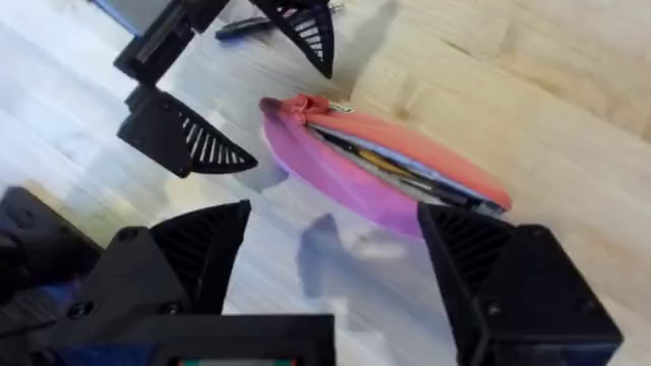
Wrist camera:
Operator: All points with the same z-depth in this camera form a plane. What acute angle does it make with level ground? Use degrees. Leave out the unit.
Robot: 11
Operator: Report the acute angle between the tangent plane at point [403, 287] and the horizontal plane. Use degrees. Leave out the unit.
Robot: 0
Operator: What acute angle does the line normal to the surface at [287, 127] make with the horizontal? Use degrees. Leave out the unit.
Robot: 25
